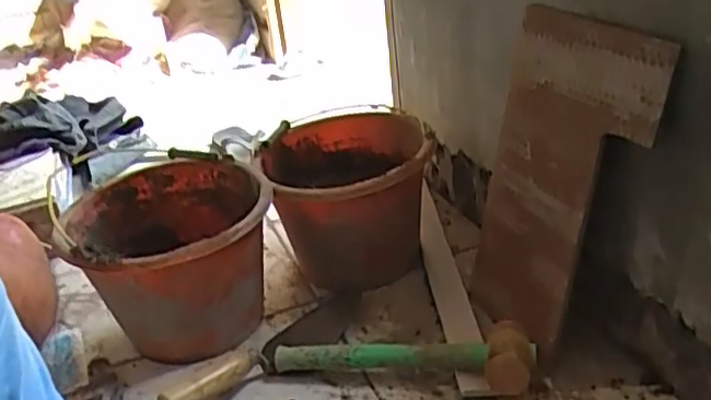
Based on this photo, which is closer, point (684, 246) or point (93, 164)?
point (684, 246)

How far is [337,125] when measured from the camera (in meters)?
1.181

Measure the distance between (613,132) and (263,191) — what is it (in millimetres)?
481

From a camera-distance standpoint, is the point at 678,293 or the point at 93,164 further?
the point at 93,164

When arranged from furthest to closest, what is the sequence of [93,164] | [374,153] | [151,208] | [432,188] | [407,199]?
[93,164], [432,188], [374,153], [151,208], [407,199]

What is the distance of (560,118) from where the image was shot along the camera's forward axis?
2.551 feet

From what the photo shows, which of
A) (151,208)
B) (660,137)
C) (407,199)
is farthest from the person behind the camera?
(151,208)

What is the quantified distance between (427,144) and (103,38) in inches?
72.26

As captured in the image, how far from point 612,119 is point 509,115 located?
0.212 m

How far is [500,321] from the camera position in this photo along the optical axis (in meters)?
0.877

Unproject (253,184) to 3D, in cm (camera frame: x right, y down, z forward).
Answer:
(-14.7, -2.3, 99.4)

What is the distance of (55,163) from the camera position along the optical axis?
1.477 metres

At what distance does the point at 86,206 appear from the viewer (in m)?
1.015

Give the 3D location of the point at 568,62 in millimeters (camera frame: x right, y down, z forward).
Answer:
(244, -158, 795)

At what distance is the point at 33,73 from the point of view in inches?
101.40

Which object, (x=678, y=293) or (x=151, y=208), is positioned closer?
(x=678, y=293)

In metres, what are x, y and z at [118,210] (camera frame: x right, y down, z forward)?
(-0.359, 0.016, 1.048)

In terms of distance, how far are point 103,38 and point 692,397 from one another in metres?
2.286

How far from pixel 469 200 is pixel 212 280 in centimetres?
51.4

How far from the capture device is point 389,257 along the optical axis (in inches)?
40.01

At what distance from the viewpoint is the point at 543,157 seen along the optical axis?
82.3 cm

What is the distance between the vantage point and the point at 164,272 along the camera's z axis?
2.704 ft

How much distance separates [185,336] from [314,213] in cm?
23.5
